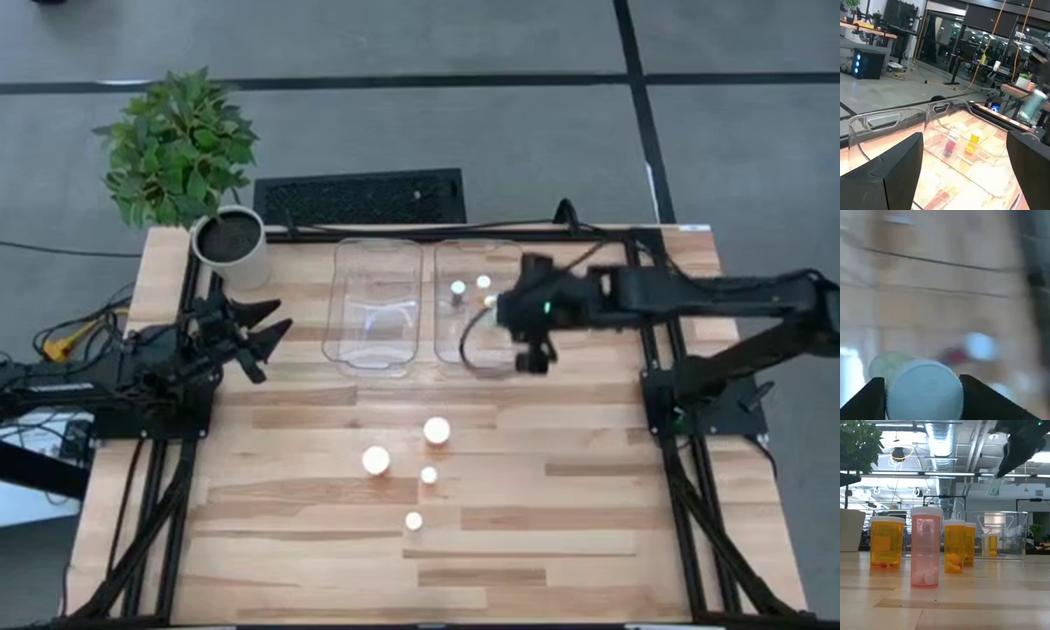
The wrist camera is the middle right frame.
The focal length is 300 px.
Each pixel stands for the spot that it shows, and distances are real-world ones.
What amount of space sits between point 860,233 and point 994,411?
1.058 feet

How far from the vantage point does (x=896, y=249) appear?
0.37 meters

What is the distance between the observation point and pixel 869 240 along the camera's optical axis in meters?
0.35

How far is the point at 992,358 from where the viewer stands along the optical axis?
1.283 ft

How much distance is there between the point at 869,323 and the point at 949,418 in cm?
24.1

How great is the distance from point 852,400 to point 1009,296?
0.38 metres

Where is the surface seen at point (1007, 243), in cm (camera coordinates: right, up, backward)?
(8.7, 10.4, -47.6)

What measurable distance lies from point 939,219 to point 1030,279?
16.2cm

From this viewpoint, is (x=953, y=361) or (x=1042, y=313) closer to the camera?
(x=953, y=361)

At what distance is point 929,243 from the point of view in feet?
1.32

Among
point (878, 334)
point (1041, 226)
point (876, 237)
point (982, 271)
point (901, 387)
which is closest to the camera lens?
point (901, 387)

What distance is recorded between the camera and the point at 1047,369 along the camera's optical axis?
43.2 cm

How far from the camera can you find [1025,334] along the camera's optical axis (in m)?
0.43

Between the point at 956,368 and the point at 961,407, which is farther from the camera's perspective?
the point at 956,368

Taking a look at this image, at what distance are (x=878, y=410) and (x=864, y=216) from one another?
0.33 m

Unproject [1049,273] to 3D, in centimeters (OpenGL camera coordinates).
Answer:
(16.0, 6.5, -52.3)

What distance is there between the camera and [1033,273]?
19.03 inches

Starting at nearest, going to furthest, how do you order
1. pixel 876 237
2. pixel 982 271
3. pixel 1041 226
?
pixel 876 237, pixel 982 271, pixel 1041 226

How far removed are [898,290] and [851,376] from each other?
11.8 cm

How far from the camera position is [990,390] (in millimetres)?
94

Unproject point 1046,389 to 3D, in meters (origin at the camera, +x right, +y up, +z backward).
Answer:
(0.129, -0.098, -0.419)

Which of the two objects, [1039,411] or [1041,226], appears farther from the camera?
[1041,226]

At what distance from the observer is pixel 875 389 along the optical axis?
9.0 centimetres
